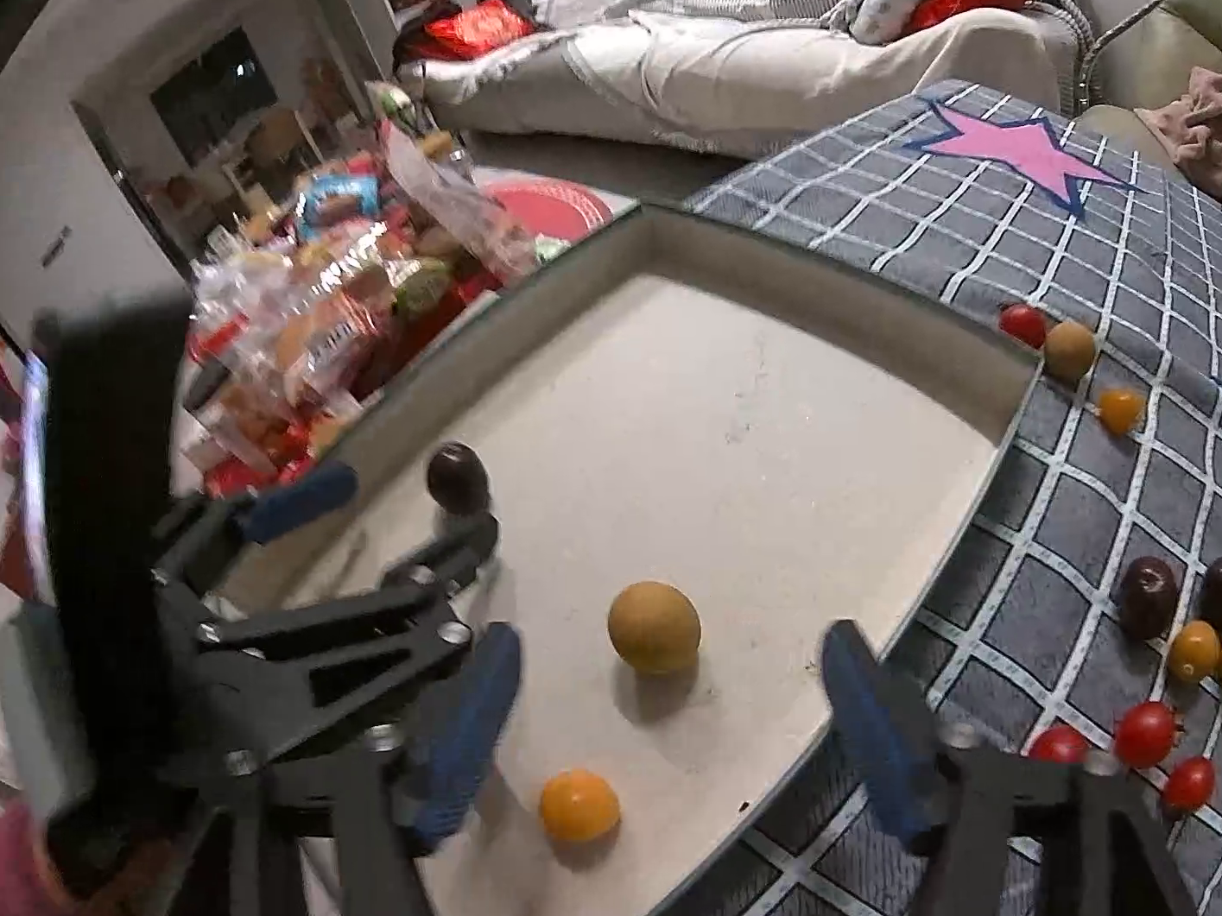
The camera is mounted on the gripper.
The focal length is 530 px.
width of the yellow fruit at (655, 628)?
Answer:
I'd estimate 0.026m.
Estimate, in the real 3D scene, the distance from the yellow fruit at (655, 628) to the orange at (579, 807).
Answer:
Looks like 0.055m.
